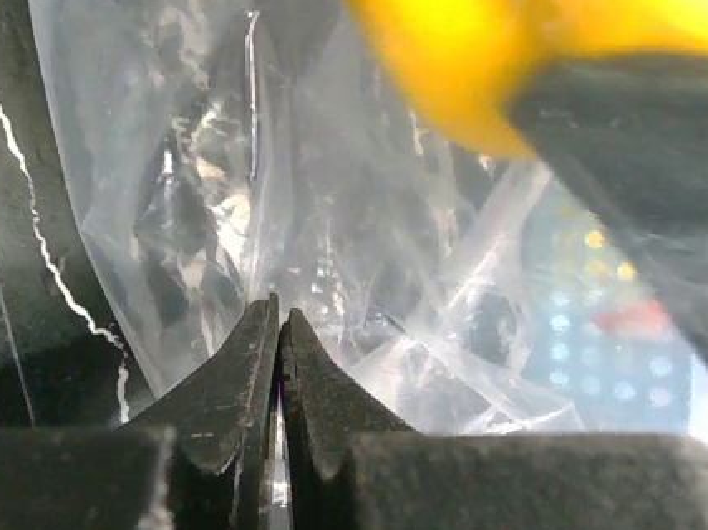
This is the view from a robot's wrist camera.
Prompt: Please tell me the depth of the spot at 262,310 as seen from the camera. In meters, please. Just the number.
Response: 0.14

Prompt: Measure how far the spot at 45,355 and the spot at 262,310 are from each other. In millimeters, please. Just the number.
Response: 44

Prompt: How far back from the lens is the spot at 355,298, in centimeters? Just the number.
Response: 22

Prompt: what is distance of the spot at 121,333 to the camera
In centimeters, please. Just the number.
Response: 14

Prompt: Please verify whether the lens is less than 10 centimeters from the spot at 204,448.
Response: yes

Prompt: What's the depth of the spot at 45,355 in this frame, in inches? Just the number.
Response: 5

